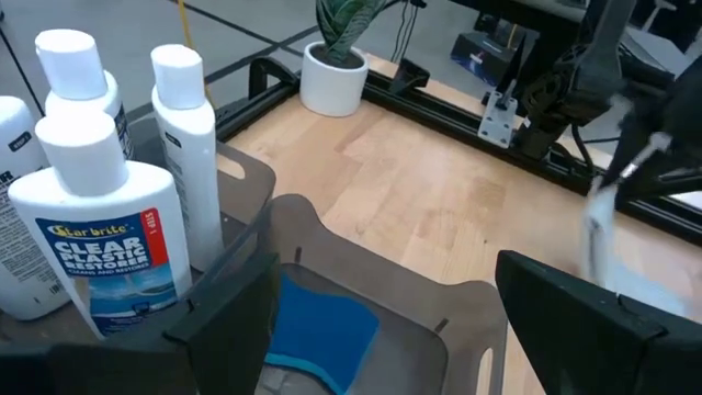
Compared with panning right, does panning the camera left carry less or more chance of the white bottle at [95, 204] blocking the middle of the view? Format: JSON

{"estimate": "more"}

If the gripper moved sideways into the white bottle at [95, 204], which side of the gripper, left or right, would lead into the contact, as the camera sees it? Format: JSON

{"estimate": "left"}

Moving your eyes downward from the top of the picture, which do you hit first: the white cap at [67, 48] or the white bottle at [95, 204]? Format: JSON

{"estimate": "the white cap"}

